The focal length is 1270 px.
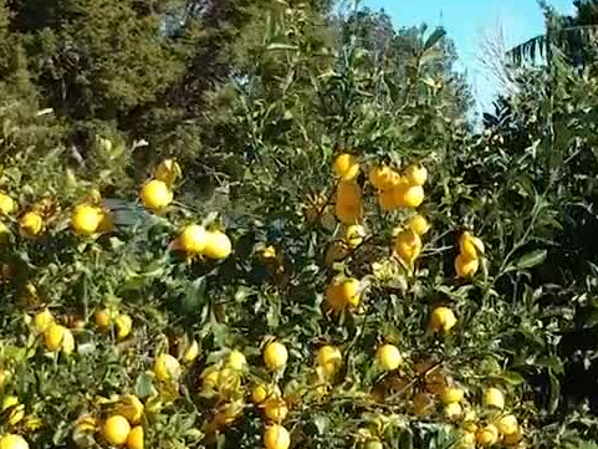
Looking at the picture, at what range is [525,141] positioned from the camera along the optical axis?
13.4 feet

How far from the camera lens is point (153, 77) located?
25689 millimetres

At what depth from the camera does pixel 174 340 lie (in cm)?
314

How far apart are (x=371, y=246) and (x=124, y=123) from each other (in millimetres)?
23160

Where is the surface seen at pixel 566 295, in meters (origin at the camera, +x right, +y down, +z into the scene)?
(0.83, 0.22, 3.90)

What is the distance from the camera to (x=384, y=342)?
10.8 ft

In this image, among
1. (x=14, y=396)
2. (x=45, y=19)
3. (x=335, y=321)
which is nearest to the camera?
(x=14, y=396)

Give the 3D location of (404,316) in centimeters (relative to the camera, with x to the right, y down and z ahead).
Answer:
(28, 24, 336)

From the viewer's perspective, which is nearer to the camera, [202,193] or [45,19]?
[202,193]

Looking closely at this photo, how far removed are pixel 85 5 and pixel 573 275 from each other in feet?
71.1

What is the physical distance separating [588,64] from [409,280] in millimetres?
1654

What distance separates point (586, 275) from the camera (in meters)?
4.04

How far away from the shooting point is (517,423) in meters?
3.55

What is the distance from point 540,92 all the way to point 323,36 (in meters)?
0.93

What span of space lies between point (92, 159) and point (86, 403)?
28.9 inches

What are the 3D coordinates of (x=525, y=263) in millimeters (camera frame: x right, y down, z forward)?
(628, 107, 3492)

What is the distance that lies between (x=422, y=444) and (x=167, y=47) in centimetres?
2366

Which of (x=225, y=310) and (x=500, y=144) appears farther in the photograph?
(x=500, y=144)

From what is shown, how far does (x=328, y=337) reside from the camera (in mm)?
3297

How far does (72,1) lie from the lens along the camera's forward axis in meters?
24.6

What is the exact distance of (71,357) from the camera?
9.43ft

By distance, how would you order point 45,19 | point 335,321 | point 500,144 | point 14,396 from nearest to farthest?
point 14,396 < point 335,321 < point 500,144 < point 45,19

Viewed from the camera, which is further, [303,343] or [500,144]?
[500,144]
